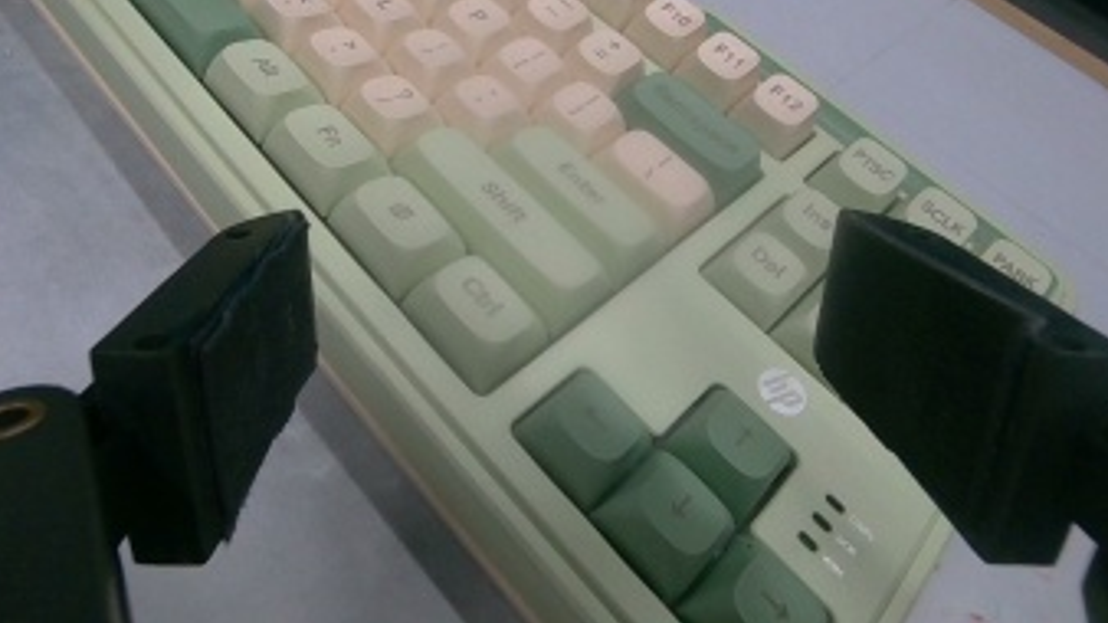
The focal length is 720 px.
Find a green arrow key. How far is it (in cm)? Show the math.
Pixel: (670, 470)
Opposite edges: (630, 560), (704, 485)
Size in pixels = √((704 − 630)² + (560 − 485)²) = 105 px
Physical size ≈ 1.7 cm
Depth = focal length × physical size / size in pixels = 720 × 1.7 / 105 = 11.7 cm
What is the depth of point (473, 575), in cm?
12.6
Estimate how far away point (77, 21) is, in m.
0.165
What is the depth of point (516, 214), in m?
0.143
